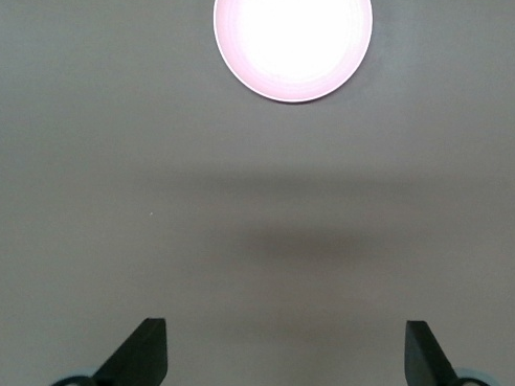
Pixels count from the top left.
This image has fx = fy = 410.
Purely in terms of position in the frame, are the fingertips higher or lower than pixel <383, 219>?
The fingertips are lower in the frame.
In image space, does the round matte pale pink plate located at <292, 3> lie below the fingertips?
No.
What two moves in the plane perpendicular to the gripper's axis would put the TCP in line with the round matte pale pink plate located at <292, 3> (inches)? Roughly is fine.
Go 1 in left and 10 in up.
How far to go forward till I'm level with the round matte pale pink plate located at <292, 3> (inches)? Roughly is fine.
That'd be 15 in.
